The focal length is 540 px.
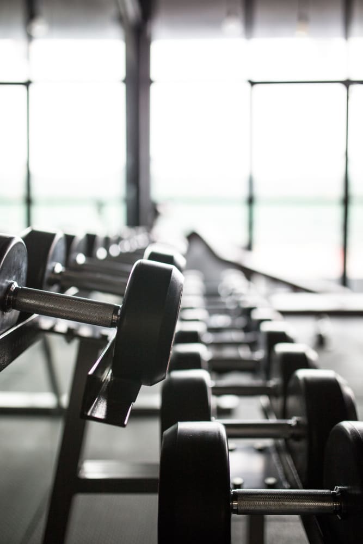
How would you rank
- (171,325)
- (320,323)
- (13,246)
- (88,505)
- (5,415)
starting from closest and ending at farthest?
(171,325)
(13,246)
(88,505)
(5,415)
(320,323)

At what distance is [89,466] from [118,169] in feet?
13.9

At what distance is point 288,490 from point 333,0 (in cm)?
515

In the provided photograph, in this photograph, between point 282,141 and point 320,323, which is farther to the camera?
point 282,141

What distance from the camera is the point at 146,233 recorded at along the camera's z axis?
10.9ft

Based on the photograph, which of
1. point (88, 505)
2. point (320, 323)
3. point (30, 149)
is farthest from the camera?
point (30, 149)

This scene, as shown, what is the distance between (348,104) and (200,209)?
5.40 feet

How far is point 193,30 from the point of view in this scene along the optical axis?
5.11 meters

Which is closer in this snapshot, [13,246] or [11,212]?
[13,246]

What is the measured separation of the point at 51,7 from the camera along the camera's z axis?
493cm

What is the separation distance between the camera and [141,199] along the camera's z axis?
5.25 m

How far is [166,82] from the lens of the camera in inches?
194

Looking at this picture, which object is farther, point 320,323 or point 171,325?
point 320,323

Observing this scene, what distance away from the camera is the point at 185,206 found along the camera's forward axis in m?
5.04

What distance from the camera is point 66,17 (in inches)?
199

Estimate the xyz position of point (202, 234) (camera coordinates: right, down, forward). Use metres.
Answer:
(0.13, -0.23, 3.38)

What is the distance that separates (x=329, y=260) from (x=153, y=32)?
2.90 metres

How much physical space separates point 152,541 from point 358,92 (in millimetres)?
4597

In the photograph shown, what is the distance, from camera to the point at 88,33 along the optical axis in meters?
5.13

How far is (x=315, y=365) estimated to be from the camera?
47.7 inches

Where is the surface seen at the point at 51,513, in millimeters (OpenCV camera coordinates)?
(-233, 434, 969)

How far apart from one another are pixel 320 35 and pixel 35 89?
268cm

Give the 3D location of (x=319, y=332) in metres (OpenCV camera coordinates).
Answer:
(0.94, 0.41, 3.70)
